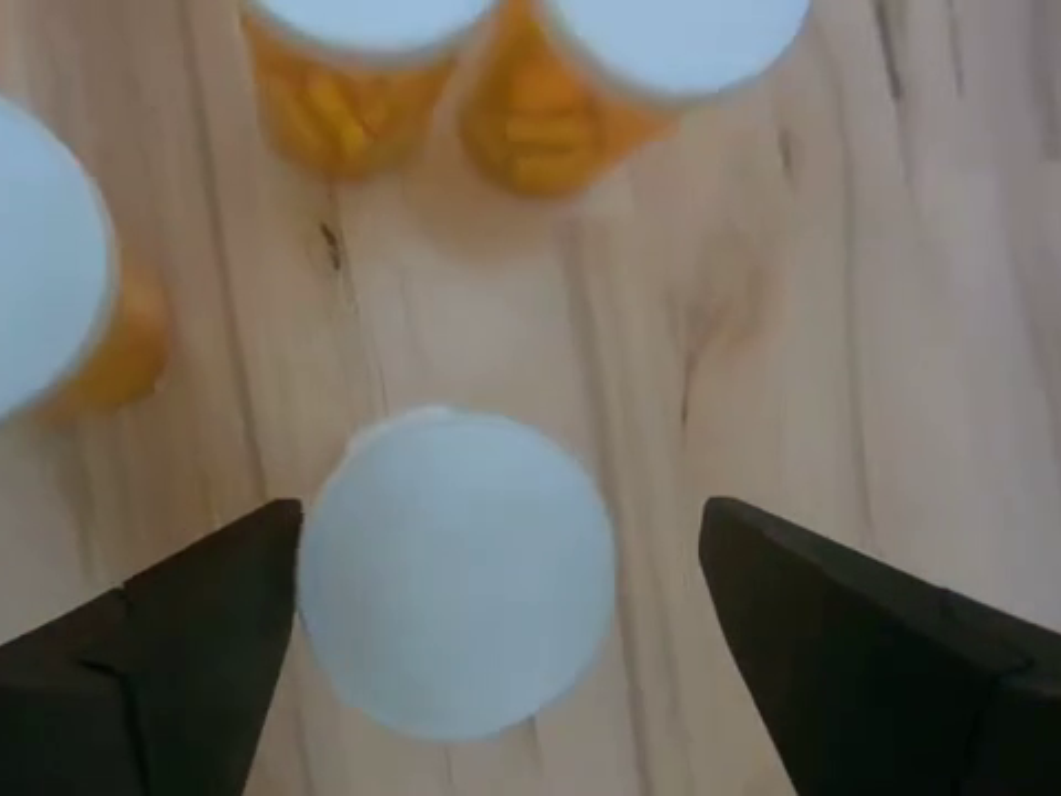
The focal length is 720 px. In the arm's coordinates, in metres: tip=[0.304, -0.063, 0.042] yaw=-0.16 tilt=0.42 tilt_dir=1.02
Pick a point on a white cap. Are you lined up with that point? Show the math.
White cap: pixel (456, 573)
Going straight down, the gripper lands at: (504, 522)
Offset right in the image ~ -0.009 m
Offset up in the image ~ -0.005 m
Image right, in the arm's axes = (cos(yaw), sin(yaw)) = (cos(-0.16), sin(-0.16)) = (0.987, -0.159)
Image up, in the arm's axes = (-sin(yaw), cos(yaw)) = (0.159, 0.987)
Move = offset right * image right + offset up * image up = -0.009 * (0.987, -0.159) + (-0.005) * (0.159, 0.987) = (-0.010, -0.004) m
Goal = tip + move = (0.304, -0.063) + (-0.010, -0.004) = (0.294, -0.067) m
Distance to move = sqrt((-0.010)**2 + (-0.004)**2) = 0.011 m
Lined up (within 0.02 m)? 0.011 < 0.02, so yes
